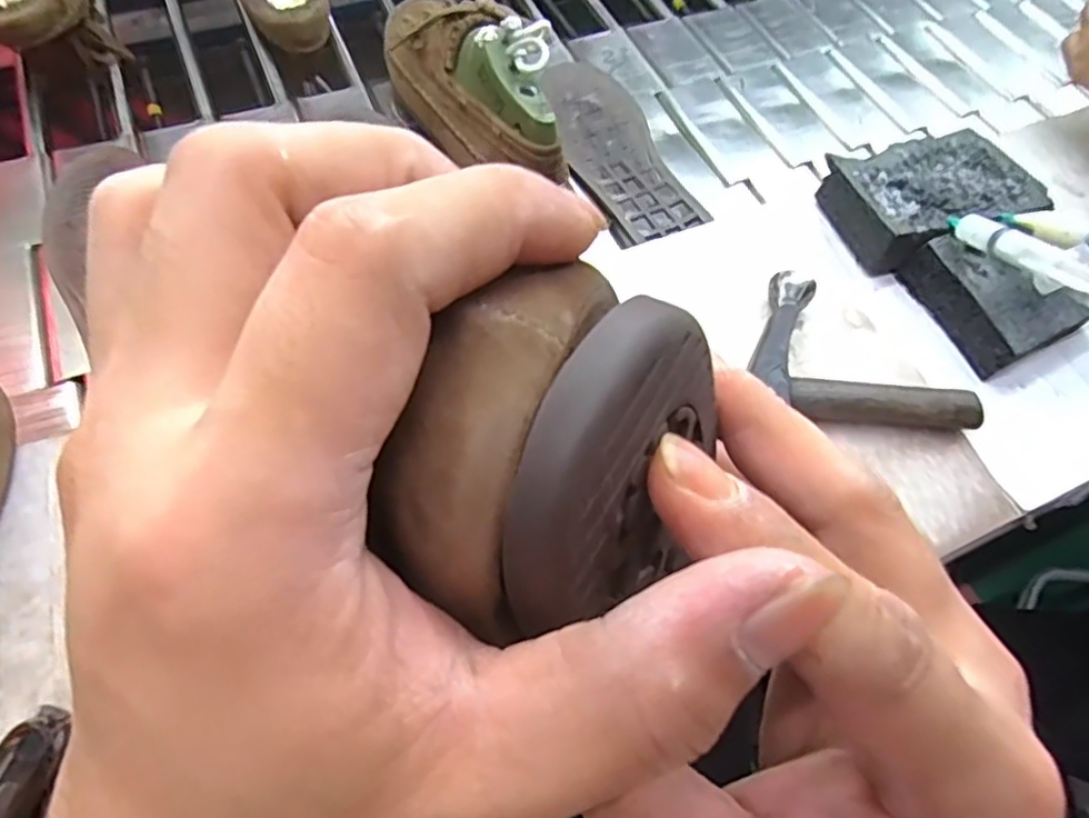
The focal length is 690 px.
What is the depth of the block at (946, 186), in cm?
46.5
